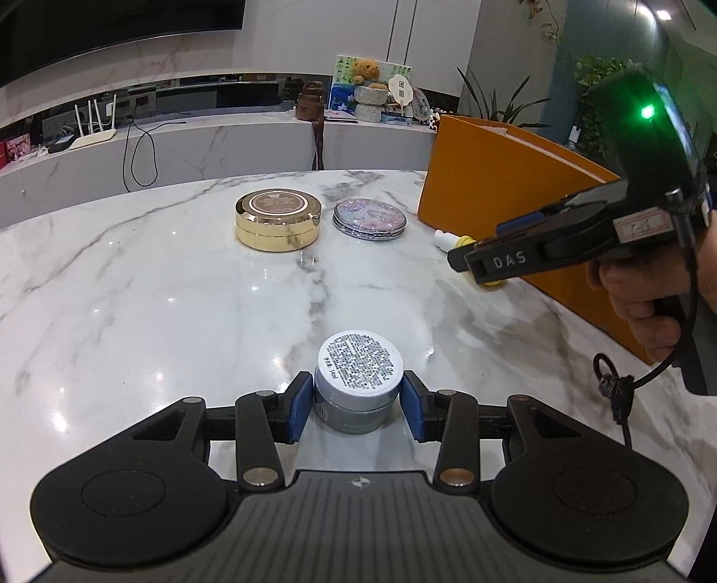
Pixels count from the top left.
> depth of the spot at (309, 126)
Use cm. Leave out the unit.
115.5
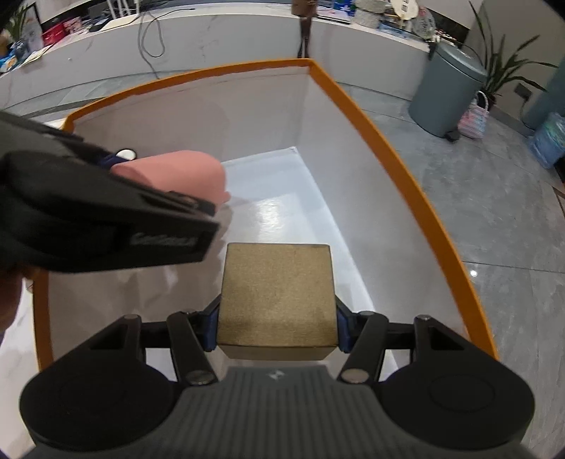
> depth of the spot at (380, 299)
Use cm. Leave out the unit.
20.2
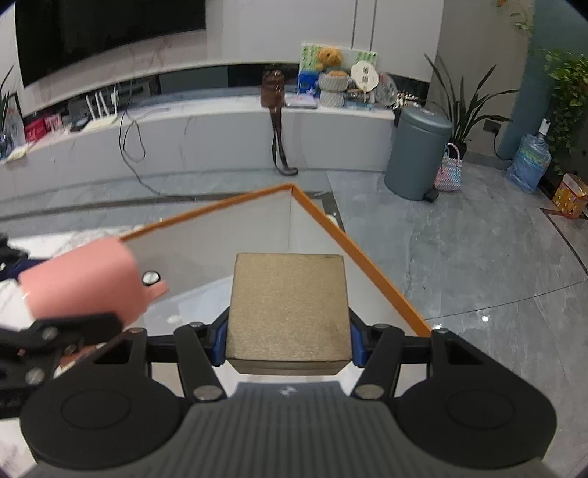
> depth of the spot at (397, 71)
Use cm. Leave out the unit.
116.0
